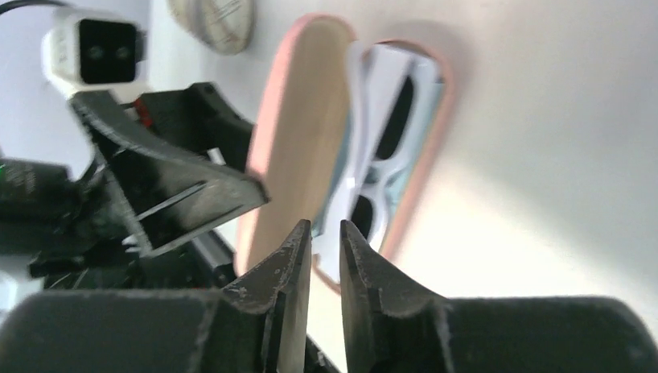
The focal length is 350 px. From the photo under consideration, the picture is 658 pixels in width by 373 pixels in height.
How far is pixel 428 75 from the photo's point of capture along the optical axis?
171 mm

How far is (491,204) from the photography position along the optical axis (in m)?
0.168

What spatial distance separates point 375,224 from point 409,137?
5.9cm

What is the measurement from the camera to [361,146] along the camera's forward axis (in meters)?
0.186

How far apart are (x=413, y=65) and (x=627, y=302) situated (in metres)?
0.133

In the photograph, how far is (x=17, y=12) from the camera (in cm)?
47.0

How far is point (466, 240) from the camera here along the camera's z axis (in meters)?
0.180

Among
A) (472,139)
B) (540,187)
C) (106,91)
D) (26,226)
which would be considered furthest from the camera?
(26,226)

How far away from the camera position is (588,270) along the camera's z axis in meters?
0.141

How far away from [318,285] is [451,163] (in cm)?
14.7

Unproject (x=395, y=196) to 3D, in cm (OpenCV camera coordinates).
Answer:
(4.0, 0.6, 21.0)

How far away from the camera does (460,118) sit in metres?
0.176

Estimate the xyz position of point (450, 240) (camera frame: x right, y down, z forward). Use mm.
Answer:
(65, 29, 186)

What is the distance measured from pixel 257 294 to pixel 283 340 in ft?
0.045

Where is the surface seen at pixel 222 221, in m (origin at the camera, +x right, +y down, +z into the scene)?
(-0.057, 0.019, 0.184)

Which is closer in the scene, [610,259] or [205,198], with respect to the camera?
[610,259]

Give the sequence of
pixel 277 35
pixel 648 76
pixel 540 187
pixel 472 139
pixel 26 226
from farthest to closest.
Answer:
1. pixel 277 35
2. pixel 26 226
3. pixel 472 139
4. pixel 540 187
5. pixel 648 76

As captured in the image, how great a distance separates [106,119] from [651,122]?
0.248 metres

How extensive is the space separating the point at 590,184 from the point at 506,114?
46 millimetres

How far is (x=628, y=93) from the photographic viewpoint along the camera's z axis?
0.419 feet

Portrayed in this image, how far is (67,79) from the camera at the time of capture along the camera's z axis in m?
0.213

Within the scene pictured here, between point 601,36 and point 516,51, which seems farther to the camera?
point 516,51

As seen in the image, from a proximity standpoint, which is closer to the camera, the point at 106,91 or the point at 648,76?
the point at 648,76
